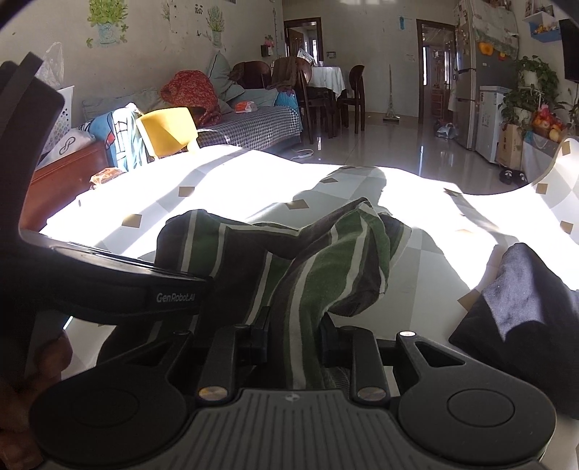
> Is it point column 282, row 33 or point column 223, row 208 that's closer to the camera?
Point column 223, row 208.
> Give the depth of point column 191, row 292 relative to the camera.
Approx. 4.8 inches.
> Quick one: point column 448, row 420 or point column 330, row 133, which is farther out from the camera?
Point column 330, row 133.
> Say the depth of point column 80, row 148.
Approx. 24.8 inches.
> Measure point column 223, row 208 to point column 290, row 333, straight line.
Approx. 22.5 inches.
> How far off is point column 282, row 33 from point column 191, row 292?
Approx. 170.8 inches.
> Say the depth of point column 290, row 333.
Approx. 4.2 inches.
